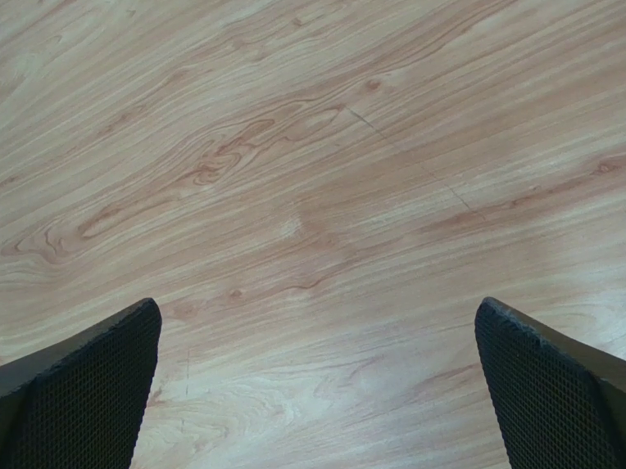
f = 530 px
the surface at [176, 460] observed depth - 40.7 cm.
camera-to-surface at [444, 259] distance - 34.0 cm.
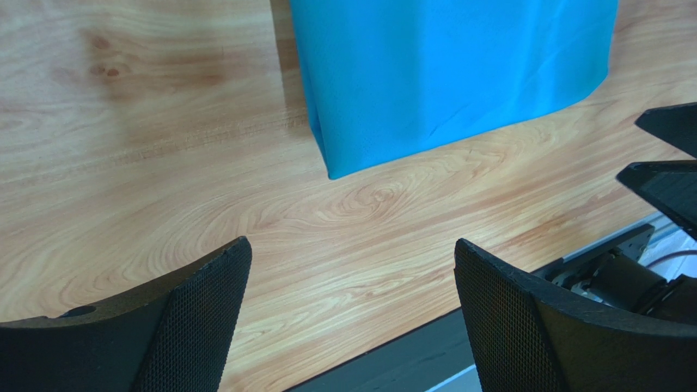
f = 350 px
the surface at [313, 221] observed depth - 22.9 cm.
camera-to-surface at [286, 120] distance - 18.8 cm.
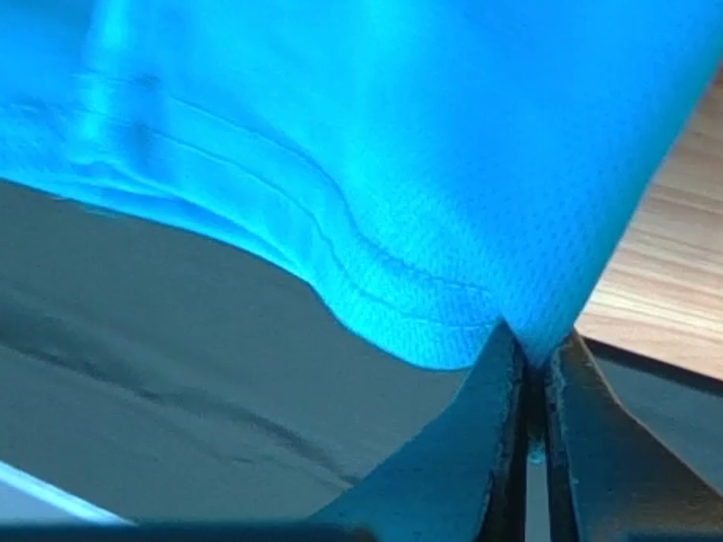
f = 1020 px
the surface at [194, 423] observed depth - 28.2 cm.
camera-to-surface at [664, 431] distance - 19.4 cm.
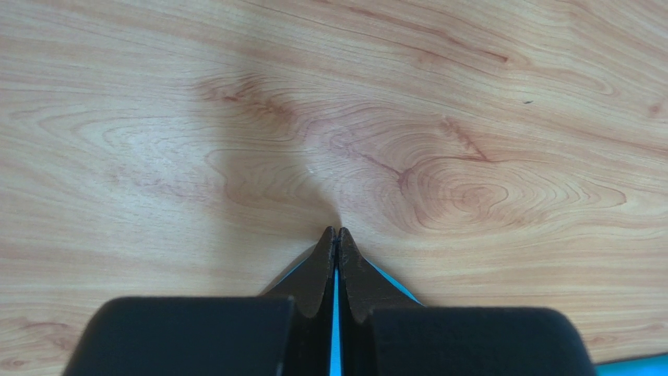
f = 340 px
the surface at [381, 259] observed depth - 16.5 cm.
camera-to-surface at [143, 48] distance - 10.5 cm.
